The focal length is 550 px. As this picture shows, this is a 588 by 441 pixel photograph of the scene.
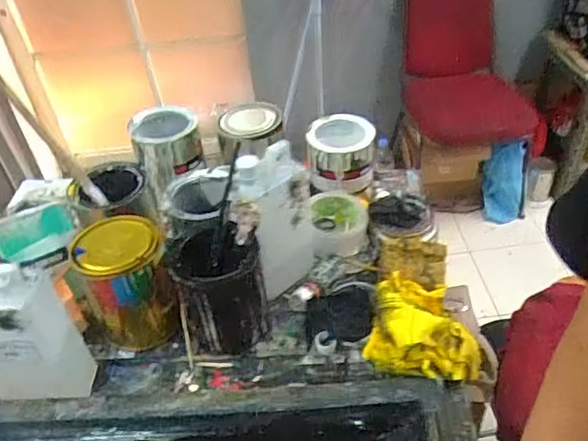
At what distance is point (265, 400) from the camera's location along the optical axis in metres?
0.65

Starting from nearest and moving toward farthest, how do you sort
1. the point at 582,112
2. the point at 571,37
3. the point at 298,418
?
the point at 298,418, the point at 571,37, the point at 582,112

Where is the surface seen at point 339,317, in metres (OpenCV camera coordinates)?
(0.063, 0.133, 0.753)

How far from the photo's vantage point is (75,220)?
78.4 cm

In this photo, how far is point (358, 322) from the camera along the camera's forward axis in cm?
75.3

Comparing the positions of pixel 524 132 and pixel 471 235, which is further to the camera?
pixel 524 132

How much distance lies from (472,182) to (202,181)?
5.363 feet

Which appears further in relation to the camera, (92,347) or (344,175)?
(344,175)

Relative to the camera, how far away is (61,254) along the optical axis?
0.76 metres

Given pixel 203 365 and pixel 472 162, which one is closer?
pixel 203 365

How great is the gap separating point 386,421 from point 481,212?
1.68 m

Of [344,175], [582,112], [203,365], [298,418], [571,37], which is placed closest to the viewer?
[298,418]

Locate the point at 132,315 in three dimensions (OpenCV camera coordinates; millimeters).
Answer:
(-209, 124, 742)

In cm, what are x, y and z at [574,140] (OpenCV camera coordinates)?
(122.7, -35.0, 233.0)

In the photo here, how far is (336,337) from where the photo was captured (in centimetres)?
74.3

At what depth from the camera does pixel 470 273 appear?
6.562ft

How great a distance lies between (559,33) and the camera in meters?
2.05

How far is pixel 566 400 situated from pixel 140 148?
0.69 metres

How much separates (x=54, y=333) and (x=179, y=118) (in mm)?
424

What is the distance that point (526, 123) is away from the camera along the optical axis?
2288mm

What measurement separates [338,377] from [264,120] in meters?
0.40

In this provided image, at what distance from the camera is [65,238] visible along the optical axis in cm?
73.8

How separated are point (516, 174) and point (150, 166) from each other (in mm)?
1797
